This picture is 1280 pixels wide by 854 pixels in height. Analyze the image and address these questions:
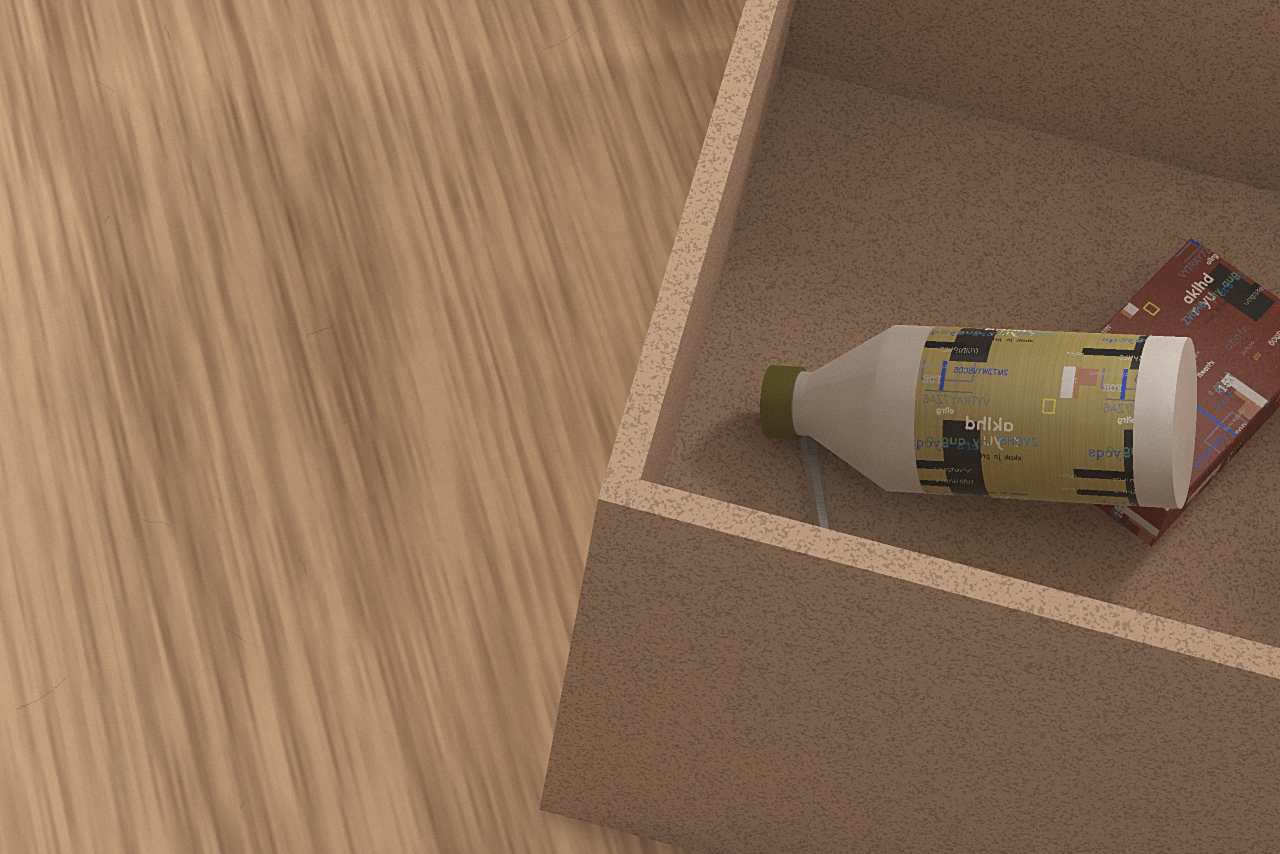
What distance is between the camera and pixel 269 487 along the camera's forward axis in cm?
119.6

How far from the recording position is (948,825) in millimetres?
1066

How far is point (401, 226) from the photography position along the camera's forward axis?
50.21 inches

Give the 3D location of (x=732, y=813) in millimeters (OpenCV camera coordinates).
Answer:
(34, 142, 1097)

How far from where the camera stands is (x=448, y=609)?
1174 millimetres

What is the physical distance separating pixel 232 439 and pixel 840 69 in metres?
0.33

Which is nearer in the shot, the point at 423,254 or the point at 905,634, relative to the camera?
the point at 905,634

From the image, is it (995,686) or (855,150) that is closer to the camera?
(995,686)

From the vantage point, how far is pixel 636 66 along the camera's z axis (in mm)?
1340

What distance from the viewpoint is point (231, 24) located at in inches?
52.24

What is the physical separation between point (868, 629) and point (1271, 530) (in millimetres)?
322

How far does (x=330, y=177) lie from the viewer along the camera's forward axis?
128.6 cm

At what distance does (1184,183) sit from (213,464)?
452 millimetres

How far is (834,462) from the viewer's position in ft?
4.03

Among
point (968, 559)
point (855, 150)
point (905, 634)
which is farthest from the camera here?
point (855, 150)

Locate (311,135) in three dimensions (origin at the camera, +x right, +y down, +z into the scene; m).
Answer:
(-0.142, -0.126, 1.297)

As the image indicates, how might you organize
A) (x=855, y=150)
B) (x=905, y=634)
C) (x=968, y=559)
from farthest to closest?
(x=855, y=150) > (x=968, y=559) > (x=905, y=634)

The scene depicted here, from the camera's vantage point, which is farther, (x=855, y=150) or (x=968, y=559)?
(x=855, y=150)

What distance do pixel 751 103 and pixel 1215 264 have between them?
289mm

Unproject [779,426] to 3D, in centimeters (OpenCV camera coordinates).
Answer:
(5.6, 0.0, 120.8)

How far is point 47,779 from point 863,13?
1.593 ft

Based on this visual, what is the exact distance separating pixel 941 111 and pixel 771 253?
11.7cm

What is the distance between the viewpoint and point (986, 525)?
1221 mm
